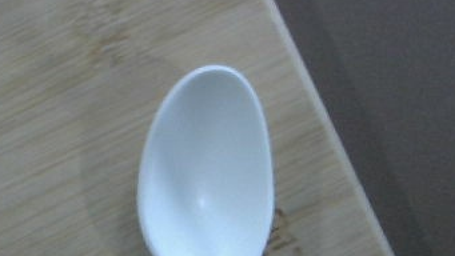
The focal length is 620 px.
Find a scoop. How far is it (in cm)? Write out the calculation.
Location: (204, 179)
Endpoints: (140, 226), (270, 226)
Apparent size = 270 − 140 = 130 px
True size ≈ 3.1 cm
Depth = focal length × true size / apparent size = 620 × 3.1 / 130 = 14.8 cm
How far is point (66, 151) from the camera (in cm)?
16.8
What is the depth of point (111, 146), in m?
0.17
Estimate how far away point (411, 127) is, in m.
0.19
